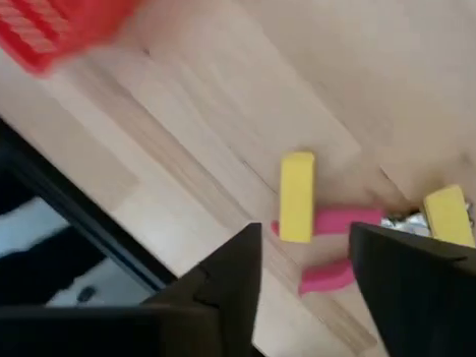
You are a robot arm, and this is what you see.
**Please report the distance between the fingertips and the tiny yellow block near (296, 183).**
about 9.8 cm

